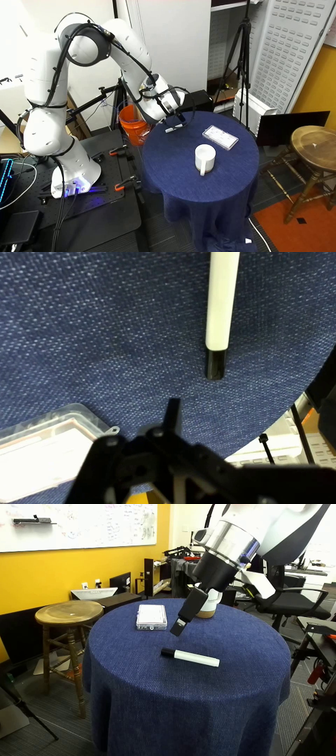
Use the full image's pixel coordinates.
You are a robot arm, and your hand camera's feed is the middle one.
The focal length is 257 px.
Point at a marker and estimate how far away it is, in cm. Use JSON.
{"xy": [221, 305], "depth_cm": 19.0}
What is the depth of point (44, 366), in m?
0.21
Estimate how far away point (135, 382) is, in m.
0.24
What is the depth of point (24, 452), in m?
0.26
